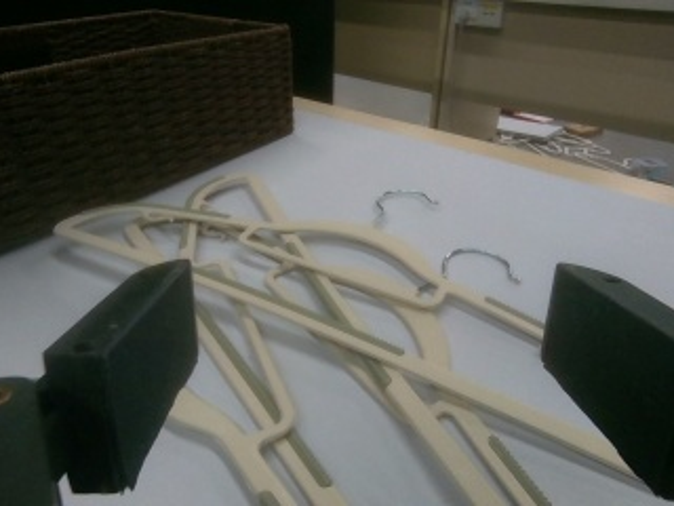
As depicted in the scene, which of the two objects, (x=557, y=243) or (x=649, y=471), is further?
(x=557, y=243)

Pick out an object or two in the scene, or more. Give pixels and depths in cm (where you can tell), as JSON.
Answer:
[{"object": "basket", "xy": [93, 117], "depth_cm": 35.9}, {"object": "hangers", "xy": [304, 285]}]

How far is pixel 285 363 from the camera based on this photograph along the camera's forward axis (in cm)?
25.2

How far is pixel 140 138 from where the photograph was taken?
39.5 cm

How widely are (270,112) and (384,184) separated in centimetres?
16.7

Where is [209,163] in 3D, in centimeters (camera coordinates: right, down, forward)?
(-13.0, -9.1, 46.4)

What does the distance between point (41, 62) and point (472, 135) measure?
1.868 metres

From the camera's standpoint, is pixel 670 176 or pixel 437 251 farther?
pixel 670 176

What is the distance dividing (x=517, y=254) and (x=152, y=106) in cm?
32.5

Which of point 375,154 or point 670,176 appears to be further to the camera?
point 670,176

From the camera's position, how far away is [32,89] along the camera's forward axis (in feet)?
1.051

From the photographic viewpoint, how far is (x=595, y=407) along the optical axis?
8.4 centimetres

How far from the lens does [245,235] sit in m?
0.359

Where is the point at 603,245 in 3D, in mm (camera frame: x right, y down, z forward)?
(198, -5, 343)

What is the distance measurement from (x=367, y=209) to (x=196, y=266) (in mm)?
152

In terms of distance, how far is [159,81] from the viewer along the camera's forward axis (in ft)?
1.286

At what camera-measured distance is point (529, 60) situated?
5.060ft

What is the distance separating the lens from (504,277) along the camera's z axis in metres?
0.314
